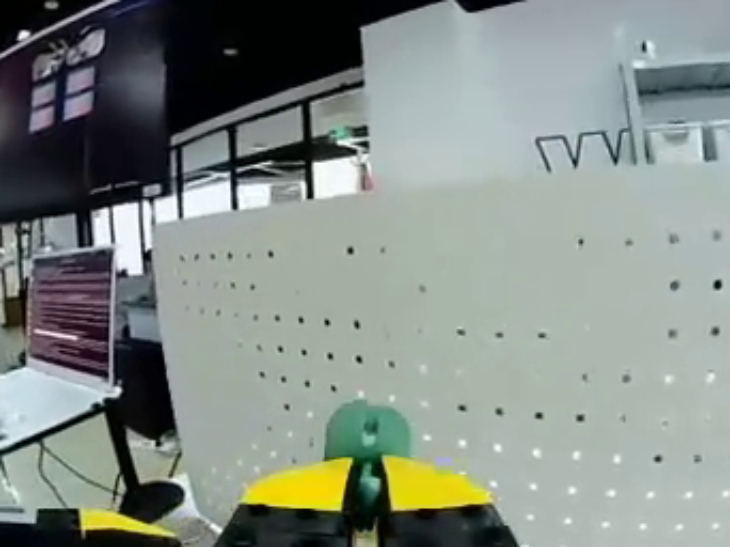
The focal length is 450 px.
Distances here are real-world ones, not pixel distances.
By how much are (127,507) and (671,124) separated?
2.238 metres

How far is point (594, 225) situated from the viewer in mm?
221

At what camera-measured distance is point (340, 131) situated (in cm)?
385.7

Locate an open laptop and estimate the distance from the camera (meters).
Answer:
(60, 364), 0.697 meters

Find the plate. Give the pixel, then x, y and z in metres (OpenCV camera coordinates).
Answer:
[611,404], at (0.141, 0.077, 0.224)

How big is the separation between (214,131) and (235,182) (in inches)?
27.50

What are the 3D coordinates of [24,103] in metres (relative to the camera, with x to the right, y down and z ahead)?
(-0.606, -0.292, 0.590)

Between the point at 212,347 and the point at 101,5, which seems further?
the point at 101,5

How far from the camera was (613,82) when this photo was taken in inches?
86.37

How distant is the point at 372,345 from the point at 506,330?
96 mm

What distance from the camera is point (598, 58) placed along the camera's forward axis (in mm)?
2217

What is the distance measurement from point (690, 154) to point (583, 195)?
196.8 cm

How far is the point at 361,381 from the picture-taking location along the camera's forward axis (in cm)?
31.8

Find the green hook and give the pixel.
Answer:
(366, 432)

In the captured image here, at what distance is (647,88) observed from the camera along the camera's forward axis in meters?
1.911

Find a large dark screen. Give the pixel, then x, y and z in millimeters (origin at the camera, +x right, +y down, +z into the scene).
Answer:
[69, 105], at (-476, -263, 576)

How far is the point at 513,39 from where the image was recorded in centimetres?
248.0

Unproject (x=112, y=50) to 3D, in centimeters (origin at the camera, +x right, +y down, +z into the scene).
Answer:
(-39.4, -34.1, 55.8)

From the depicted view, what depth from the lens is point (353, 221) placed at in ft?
1.006

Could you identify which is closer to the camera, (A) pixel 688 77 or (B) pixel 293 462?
(B) pixel 293 462

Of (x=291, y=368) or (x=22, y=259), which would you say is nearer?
(x=291, y=368)
